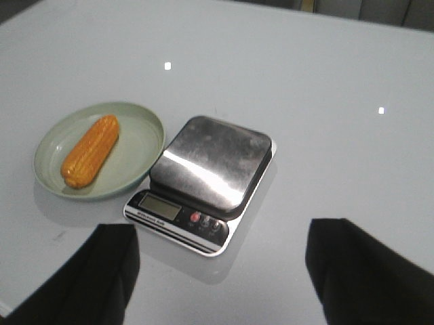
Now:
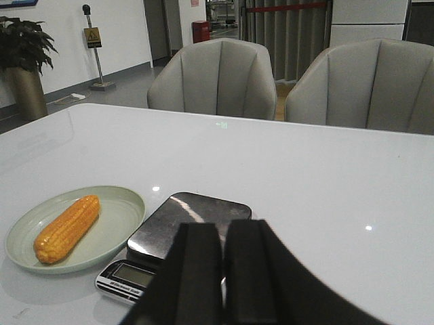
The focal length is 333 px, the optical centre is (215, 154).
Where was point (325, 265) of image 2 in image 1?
[341, 198]
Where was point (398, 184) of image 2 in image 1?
[429, 107]
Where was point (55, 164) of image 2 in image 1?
[65, 69]
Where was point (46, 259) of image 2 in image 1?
[74, 185]
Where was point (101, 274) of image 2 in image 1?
[128, 203]
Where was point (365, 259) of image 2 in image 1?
[381, 193]
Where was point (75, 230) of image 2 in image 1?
[98, 156]
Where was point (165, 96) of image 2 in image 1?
out of view
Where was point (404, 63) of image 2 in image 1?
out of view
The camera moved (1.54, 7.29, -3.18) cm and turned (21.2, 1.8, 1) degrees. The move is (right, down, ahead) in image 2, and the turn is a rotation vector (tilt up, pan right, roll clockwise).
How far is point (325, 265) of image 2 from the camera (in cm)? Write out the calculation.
Same point in image 1: (341, 198)
Lens distortion: small
Corrected for the turn = (341, 198) rotated by (-21.2, -1.8, -1) degrees = (346, 332)
Shift in y = 332 - 265 = 67 px
Pixels from centre = 332 - 154 = 178 px
Depth = (focal length * move down - pixels from centre * move ahead) / shift = (333 * 7.29 - 178 * (-3.18)) / 67 = (2427.57 - (-566.04)) / 67 = 2993.61 / 67 = 44.7 cm
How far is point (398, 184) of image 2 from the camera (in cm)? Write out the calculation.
Same point in image 1: (429, 107)
Lens distortion: small
Corrected for the turn = (429, 107) rotated by (-21.2, -1.8, -1) degrees = (418, 228)
Shift in y = 228 - 184 = 44 px
Pixels from centre = 228 - 154 = 74 px
Depth = (focal length * move down - pixels from centre * move ahead) / shift = (333 * 7.29 - 74 * (-3.18)) / 44 = (2427.57 - (-235.32)) / 44 = 2662.89 / 44 = 60.5 cm
